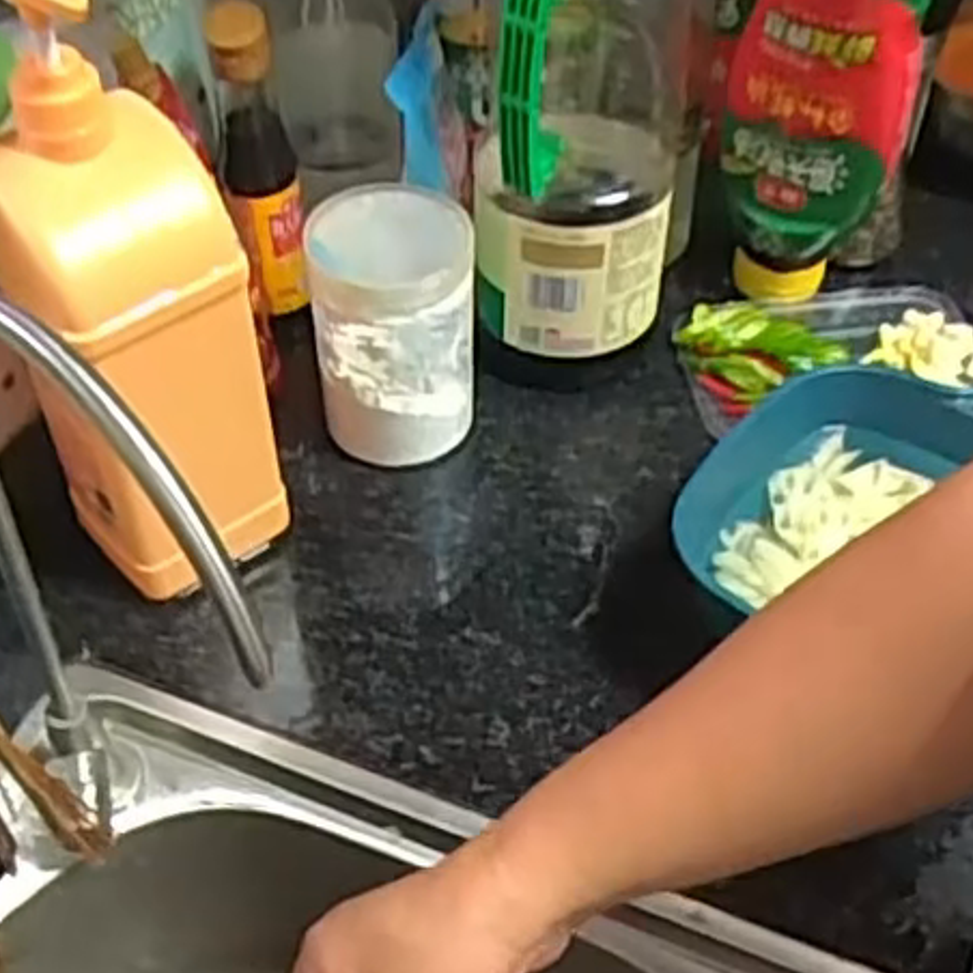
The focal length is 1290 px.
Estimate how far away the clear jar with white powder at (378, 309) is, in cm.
68.2
